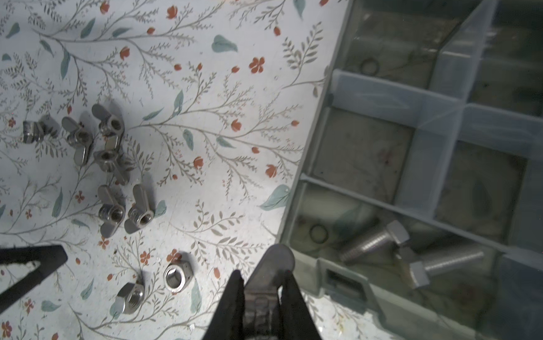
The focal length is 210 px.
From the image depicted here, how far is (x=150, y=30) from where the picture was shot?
0.776 ft

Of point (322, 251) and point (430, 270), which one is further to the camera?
point (322, 251)

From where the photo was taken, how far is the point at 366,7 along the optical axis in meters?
0.157

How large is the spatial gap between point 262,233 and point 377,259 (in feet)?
0.318

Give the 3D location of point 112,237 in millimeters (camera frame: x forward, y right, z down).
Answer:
(228, -178, 70)

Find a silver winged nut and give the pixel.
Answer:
[276, 258]

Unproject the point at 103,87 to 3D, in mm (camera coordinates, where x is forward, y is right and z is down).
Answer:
(246, -208, -96)

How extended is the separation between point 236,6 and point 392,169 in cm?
21.4

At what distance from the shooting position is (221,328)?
6.1 centimetres

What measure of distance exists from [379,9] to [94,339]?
402mm

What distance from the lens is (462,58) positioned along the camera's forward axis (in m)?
0.130

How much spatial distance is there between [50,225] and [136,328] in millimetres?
163

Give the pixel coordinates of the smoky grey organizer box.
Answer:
(314,161)

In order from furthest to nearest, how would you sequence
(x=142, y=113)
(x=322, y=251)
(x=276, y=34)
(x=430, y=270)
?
1. (x=142, y=113)
2. (x=276, y=34)
3. (x=322, y=251)
4. (x=430, y=270)

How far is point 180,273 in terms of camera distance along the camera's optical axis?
8.16 inches

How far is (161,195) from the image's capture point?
219mm

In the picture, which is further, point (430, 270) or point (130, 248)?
point (130, 248)

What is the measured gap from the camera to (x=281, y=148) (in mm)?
196

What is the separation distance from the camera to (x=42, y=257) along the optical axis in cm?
15.6
